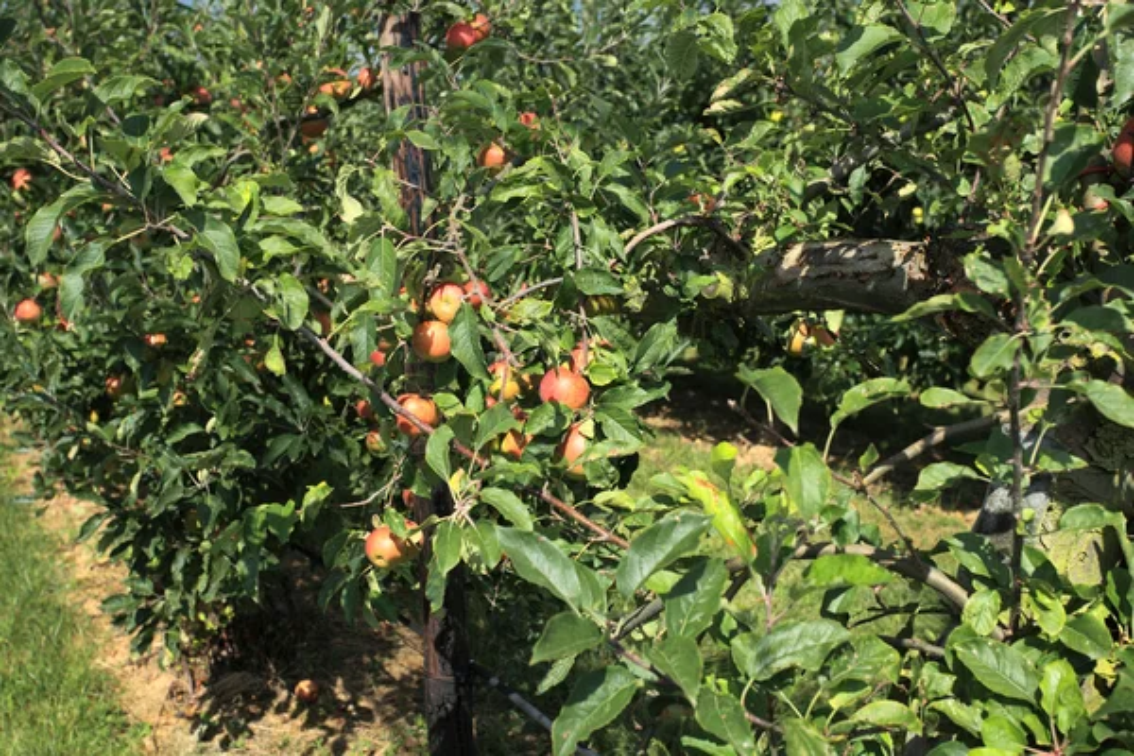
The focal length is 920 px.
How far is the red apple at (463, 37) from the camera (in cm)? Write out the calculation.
Opposite edges: (445, 36), (480, 36)
Physical span ≈ 8.1 cm
Span in pixels = 480 − 445 = 35 px
Distance from the camera = focal length × physical span / span in pixels = 920 × 8.1 / 35 = 212.9 cm
